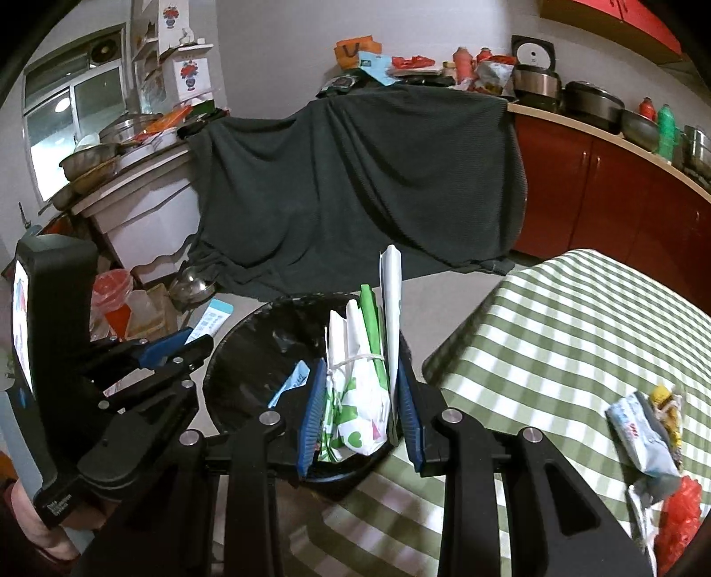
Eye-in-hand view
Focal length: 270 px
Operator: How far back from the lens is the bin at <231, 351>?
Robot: approximately 30.1 centimetres
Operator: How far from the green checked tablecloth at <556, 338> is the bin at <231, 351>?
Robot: approximately 34.3 centimetres
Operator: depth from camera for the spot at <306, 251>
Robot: approximately 138.9 centimetres
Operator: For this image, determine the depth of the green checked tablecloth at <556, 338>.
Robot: approximately 18.5 centimetres
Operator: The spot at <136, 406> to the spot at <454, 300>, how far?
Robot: approximately 110.7 centimetres
